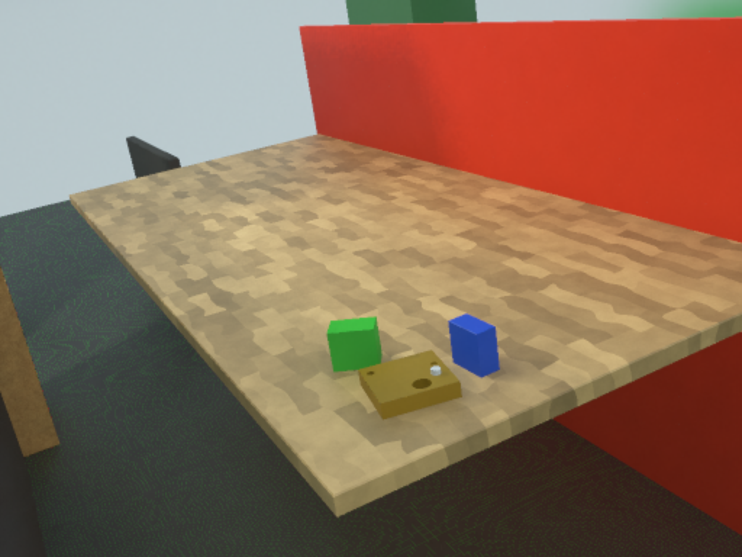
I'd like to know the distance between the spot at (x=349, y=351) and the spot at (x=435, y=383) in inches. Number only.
6.1
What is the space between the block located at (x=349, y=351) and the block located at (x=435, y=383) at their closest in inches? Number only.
1.2
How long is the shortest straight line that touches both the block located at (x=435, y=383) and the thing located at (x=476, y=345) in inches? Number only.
1.0
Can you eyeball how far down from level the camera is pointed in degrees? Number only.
21
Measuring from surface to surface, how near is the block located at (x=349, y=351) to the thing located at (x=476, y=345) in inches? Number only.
4.0
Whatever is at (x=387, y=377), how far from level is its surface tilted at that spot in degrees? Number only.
0
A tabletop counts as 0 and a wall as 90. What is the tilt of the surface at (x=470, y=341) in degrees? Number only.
89
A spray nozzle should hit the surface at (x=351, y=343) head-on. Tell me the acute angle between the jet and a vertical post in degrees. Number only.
90
